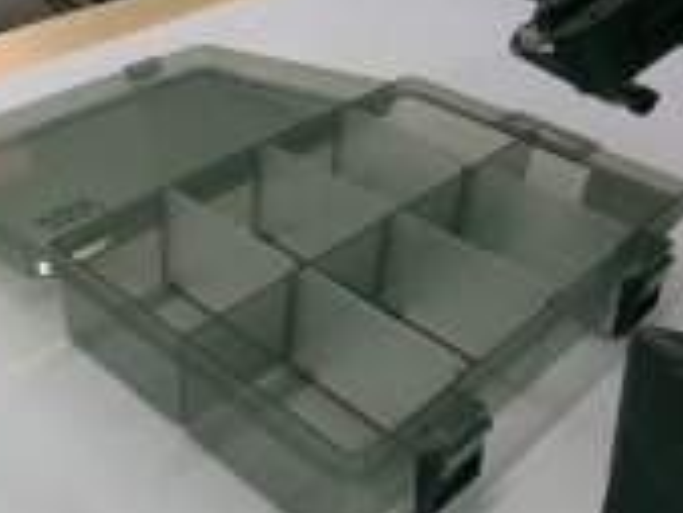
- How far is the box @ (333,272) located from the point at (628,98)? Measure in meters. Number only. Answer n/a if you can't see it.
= 0.103
